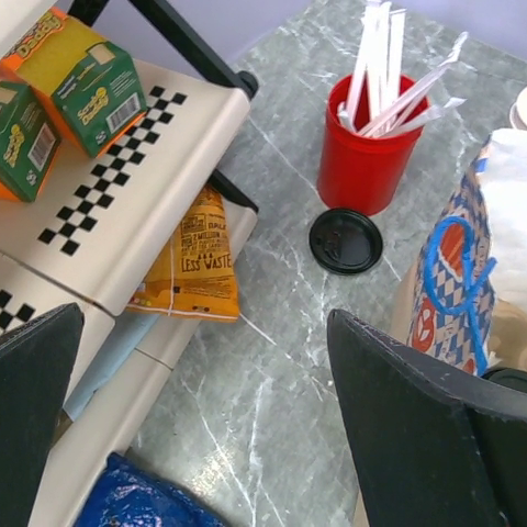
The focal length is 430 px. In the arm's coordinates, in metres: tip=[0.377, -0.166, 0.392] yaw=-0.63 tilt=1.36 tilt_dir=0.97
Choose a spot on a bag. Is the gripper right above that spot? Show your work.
Bag: pixel (190, 282)
Spot straight below the gripper: (257, 434)
Gap right in the picture ≈ -0.070 m
Gap up in the picture ≈ 0.161 m
Picture right, in the arm's axes = (cos(yaw), sin(yaw)) = (cos(-0.63), sin(-0.63)) = (0.808, -0.589)
Picture up, in the arm's axes = (-sin(yaw), cos(yaw)) = (0.589, 0.808)
Move = gap right * picture right + gap up * picture up = -0.070 * (0.808, -0.589) + 0.161 * (0.589, 0.808) = (0.038, 0.171) m
Target = tip + move = (0.377, -0.166) + (0.038, 0.171) = (0.415, 0.005) m
Length of the move = sqrt(0.038^2 + 0.171^2) = 0.175 m
Lined up (within 0.02 m)? 0.175 >= 0.02, so no
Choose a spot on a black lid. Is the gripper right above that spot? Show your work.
Black lid: pixel (346, 242)
Spot straight below the gripper: (257, 434)
Gap right in the picture ≈ 0.121 m
Gap up in the picture ≈ 0.227 m
Picture right, in the arm's axes = (cos(yaw), sin(yaw)) = (cos(-0.63), sin(-0.63)) = (0.808, -0.589)
Picture up, in the arm's axes = (-sin(yaw), cos(yaw)) = (0.589, 0.808)
Move = gap right * picture right + gap up * picture up = 0.121 * (0.808, -0.589) + 0.227 * (0.589, 0.808) = (0.231, 0.112) m
Target = tip + move = (0.377, -0.166) + (0.231, 0.112) = (0.608, -0.054) m
Length of the move = sqrt(0.231^2 + 0.112^2) = 0.257 m
Lined up (within 0.02 m)? 0.257 >= 0.02, so no
